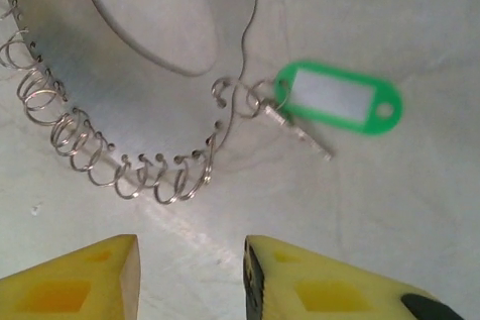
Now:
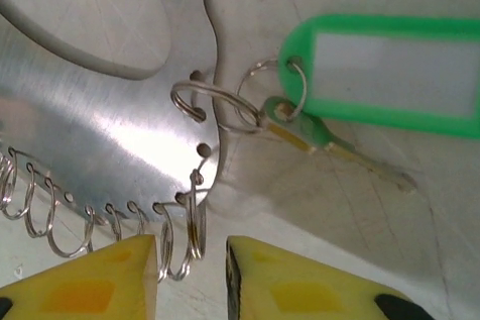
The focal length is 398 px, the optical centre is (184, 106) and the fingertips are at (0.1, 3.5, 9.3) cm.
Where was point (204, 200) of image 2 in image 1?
[210, 157]
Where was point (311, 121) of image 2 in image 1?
[286, 114]
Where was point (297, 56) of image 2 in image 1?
[286, 79]
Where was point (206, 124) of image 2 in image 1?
[224, 109]
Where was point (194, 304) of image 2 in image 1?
[182, 233]
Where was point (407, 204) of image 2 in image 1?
[327, 169]
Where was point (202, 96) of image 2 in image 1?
[226, 92]
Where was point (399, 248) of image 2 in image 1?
[318, 196]
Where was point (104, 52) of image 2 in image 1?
[168, 57]
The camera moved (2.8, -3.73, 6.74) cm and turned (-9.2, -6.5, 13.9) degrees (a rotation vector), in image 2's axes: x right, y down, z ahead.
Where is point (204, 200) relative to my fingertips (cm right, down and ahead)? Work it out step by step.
In image 1: (210, 157)
Lens distortion: small
Corrected for the turn = (210, 157) rotated by (9.2, 6.5, -13.9) degrees = (259, 80)
Disparity in y = 80 - 200 = -120 px
Pixels from centre = 80 - 106 = -26 px
Depth = (focal length * move down - pixels from centre * move ahead) / disparity = (398 * (-3.73) - (-26) * 6.74) / (-120) = (-1484.54 - (-175.24)) / (-120) = -1309.3 / (-120) = 10.9 cm
Right of the camera = (x - centre x) * depth / focal length = (204 - 184) * 10.9 / 398 = 0.5 cm
Down from the camera = (y - centre y) * depth / focal length = (200 - 106) * 10.9 / 398 = 2.6 cm
From the fingertips = (right, down, depth) - fingertips = (0.5, 2.6, 10.9) - (0.1, 3.5, 9.3) = (0.4, -0.9, 1.6) cm
Between the fingers? no
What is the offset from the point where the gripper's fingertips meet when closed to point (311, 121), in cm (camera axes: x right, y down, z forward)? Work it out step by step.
In image 1: (286, 114)
Lens distortion: small
Corrected for the turn = (286, 114) rotated by (9.2, 6.5, -13.9) degrees = (328, 18)
Disparity in y = 18 - 121 = -103 px
Pixels from centre = 18 - 106 = -88 px
Depth = (focal length * move down - pixels from centre * move ahead) / disparity = (398 * (-3.73) - (-88) * 6.74) / (-103) = (-1484.54 - (-593.12)) / (-103) = -891.42 / (-103) = 8.7 cm
Right of the camera = (x - centre x) * depth / focal length = (311 - 184) * 8.7 / 398 = 2.8 cm
Down from the camera = (y - centre y) * depth / focal length = (121 - 106) * 8.7 / 398 = 0.3 cm
From the fingertips = (right, down, depth) - fingertips = (2.8, 0.3, 8.7) - (0.1, 3.5, 9.3) = (2.7, -3.2, -0.6) cm
Between the fingers? no
